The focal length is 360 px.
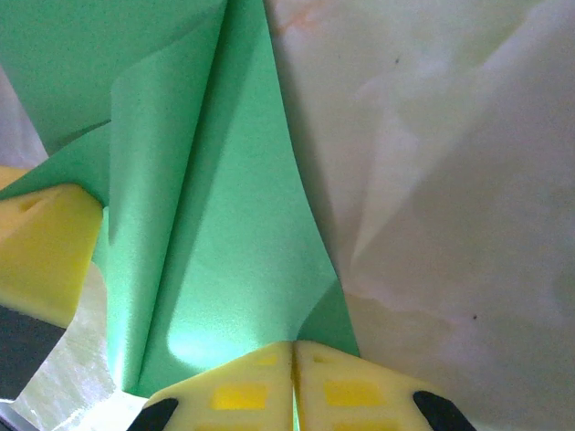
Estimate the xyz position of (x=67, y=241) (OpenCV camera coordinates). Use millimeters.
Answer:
(-65, 8, 104)

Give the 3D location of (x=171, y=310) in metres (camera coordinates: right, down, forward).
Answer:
(-0.038, 0.031, 0.115)

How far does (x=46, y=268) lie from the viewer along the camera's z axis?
97 millimetres

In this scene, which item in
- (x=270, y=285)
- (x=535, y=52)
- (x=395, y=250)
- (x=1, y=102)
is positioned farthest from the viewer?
(x=1, y=102)

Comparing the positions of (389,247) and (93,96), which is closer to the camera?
(389,247)

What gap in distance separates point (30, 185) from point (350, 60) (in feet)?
0.333

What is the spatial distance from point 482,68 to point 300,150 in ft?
0.115

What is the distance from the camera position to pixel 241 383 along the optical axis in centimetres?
7.1

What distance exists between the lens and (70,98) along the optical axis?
0.111m

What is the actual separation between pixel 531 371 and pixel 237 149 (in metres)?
0.073

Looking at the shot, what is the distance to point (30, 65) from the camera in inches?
4.50

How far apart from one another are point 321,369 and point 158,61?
2.95 inches

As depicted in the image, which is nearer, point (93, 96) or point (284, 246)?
point (284, 246)

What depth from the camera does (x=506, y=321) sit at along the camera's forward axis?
6.3cm

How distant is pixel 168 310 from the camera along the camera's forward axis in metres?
0.116

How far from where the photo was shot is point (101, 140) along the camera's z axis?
0.105 m

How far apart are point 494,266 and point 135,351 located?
0.392 feet

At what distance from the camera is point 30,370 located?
0.107 meters

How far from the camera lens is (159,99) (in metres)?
0.081

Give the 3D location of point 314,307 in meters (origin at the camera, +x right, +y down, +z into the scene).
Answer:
(0.006, 0.022, 0.085)

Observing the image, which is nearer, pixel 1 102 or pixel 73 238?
pixel 73 238

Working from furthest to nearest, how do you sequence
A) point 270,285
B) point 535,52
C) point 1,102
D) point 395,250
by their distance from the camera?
point 1,102
point 270,285
point 395,250
point 535,52

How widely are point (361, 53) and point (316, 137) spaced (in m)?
0.017
